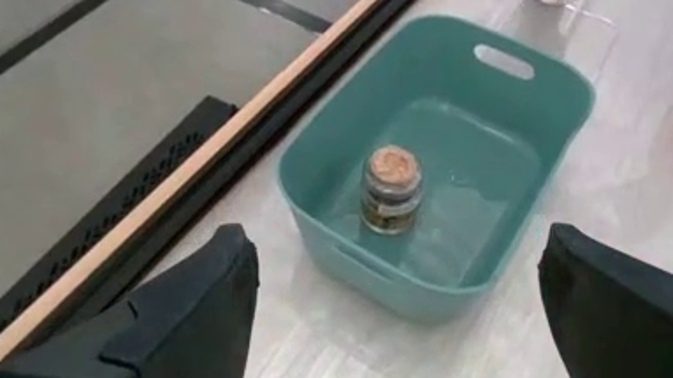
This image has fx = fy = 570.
Input: Tell me which of point (x=318, y=85) and point (x=362, y=264) sits nearer to the lens.
Output: The closer one is point (x=362, y=264).
Input: What's the distance from my viewpoint to point (x=211, y=125)?
Output: It's about 80.6 centimeters away.
Input: Please report the distance between the lens and point (x=50, y=78).
Output: Somewhere near 166.7 centimeters.
Input: Estimate the camera's range to point (x=470, y=159).
Output: Around 43.2 centimeters.
